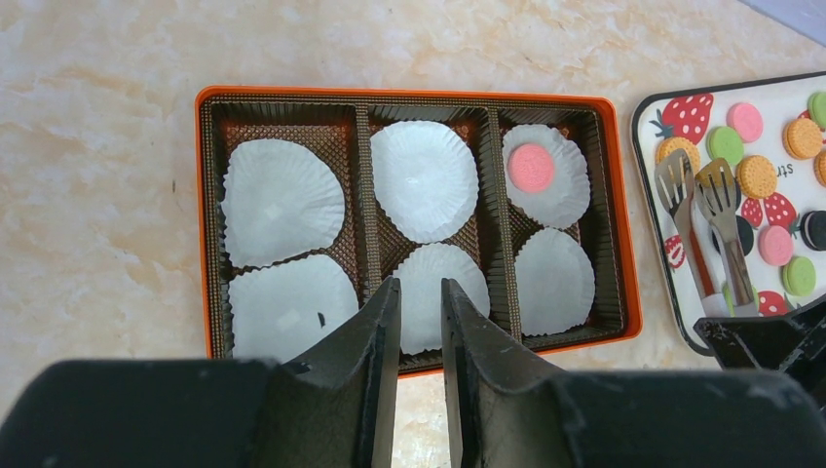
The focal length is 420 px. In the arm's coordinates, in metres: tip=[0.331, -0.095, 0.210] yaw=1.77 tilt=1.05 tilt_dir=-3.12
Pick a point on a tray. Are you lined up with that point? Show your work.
Tray: at (328, 119)
Going straight down, the gripper lands at: (346, 293)
Offset right in the picture ≈ -0.021 m
Offset up in the picture ≈ 0.133 m
Picture right, in the arm's axes = (cos(yaw), sin(yaw)) = (cos(1.77), sin(1.77)) = (-0.198, 0.980)
Picture up, in the arm's axes = (-sin(yaw), cos(yaw)) = (-0.980, -0.198)
Move = offset right * picture right + offset up * picture up = -0.021 * (-0.198, 0.980) + 0.133 * (-0.980, -0.198) = (-0.126, -0.047) m
Target = tip + move = (0.331, -0.095) + (-0.126, -0.047) = (0.205, -0.142) m
Length of the move = sqrt((-0.126)^2 + (-0.047)^2) = 0.134 m
Lined up (within 0.02 m)? 0.134 >= 0.02, so no
